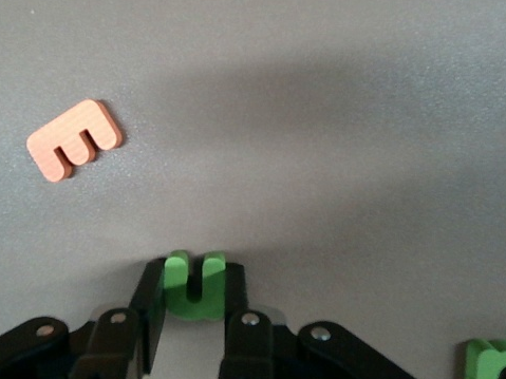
In the real world, the longest dimension of the orange letter @ 75,139 is about 0.034m.
The breadth of the orange letter @ 75,139 is about 0.020m.
The estimated distance from the orange letter @ 75,139 to the green letter @ 194,285 is 0.072m.
The depth of the green letter @ 194,285 is 0.159m.
